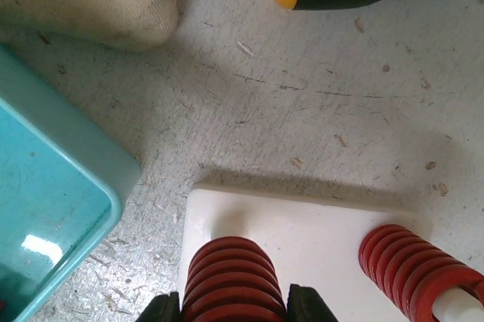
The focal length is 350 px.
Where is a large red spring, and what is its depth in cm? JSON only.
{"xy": [406, 267], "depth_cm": 13.5}
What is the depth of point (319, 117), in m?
0.172
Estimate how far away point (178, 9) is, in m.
0.161
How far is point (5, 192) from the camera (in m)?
0.173
